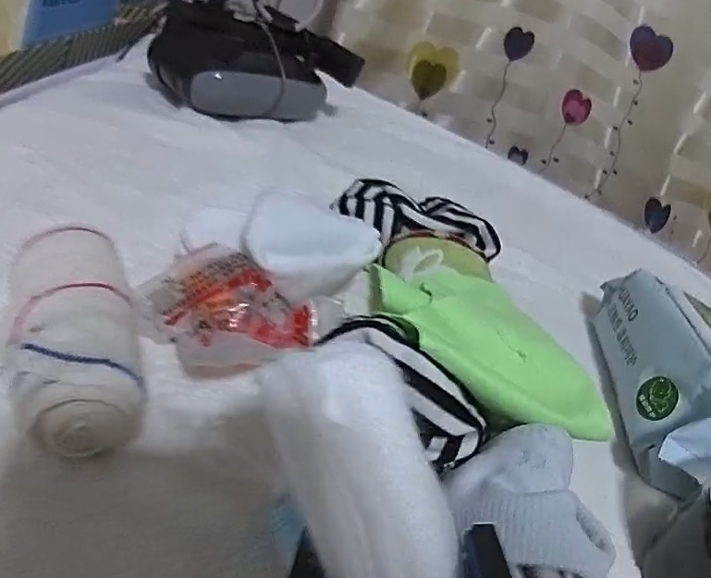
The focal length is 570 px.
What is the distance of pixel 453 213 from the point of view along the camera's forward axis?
1.018 ft

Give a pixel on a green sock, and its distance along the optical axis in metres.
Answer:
(489, 350), 0.193 metres

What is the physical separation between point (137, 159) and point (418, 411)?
0.248 meters

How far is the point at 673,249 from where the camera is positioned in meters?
0.739

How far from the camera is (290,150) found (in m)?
0.403

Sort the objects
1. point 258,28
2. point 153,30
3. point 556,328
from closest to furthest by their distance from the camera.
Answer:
point 556,328 < point 258,28 < point 153,30

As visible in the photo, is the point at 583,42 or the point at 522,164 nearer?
the point at 583,42

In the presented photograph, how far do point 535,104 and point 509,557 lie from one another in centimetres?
66.1

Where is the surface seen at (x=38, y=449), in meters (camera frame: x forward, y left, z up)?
(0.157, 0.103, -0.047)

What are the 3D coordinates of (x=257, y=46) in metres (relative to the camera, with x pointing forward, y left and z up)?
(0.409, 0.076, 0.189)

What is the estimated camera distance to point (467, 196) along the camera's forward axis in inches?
17.60

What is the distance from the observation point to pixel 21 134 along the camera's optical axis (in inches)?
12.27

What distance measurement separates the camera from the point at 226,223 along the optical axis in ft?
0.756

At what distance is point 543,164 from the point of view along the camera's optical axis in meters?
0.740

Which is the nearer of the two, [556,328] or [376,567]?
[376,567]

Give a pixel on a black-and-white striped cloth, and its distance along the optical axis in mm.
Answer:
[424, 220], 302 mm

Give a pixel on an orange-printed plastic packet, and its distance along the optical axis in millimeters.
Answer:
(230,317), 208 millimeters

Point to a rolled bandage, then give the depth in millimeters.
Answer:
[78,345], 145 millimeters

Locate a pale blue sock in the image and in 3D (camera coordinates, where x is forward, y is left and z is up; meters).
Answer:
[535,507], at (0.146, -0.051, -0.060)

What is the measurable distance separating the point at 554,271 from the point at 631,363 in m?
0.125

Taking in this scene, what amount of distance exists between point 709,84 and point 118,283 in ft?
2.360

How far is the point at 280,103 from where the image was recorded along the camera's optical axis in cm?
42.8
